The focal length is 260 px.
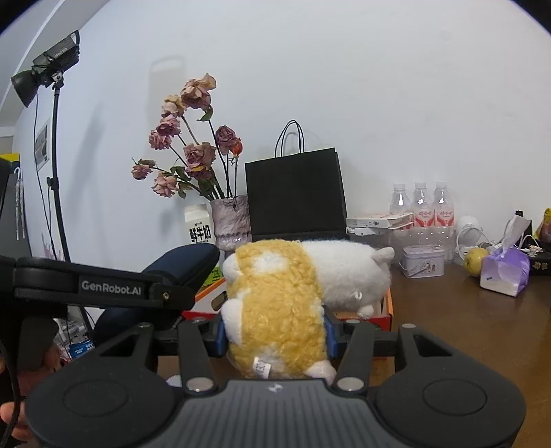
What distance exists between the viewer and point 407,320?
38.7 centimetres

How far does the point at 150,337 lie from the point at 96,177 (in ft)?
4.50

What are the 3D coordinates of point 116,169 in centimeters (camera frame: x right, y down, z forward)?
(-74.8, -36.8, 98.6)

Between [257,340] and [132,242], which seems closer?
[257,340]

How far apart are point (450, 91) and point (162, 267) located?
2.699ft

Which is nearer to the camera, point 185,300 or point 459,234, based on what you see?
point 185,300

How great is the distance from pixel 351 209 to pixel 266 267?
0.62 meters

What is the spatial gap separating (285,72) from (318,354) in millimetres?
812

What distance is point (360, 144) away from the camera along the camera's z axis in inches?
25.57

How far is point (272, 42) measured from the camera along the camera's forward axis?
638 millimetres

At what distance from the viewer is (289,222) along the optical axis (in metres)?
0.66

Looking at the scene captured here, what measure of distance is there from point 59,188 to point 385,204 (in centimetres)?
184.8

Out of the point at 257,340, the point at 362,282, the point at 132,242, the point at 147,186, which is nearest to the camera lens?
the point at 257,340

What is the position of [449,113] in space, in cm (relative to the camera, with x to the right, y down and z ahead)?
(49.2, -38.4, 52.9)

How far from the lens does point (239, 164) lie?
2.561ft

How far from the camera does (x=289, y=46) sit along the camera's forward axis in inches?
24.69

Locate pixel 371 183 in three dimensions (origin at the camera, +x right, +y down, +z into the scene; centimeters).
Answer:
(26.5, -18.1, 66.8)

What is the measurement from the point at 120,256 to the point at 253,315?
1.25 meters

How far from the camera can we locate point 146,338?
0.08m

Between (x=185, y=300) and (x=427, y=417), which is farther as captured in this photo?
(x=185, y=300)

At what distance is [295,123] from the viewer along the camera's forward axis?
692 millimetres

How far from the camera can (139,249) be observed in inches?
40.65

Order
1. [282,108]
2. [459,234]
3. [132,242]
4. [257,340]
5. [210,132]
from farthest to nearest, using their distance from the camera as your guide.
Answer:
[132,242] > [210,132] > [282,108] > [459,234] > [257,340]
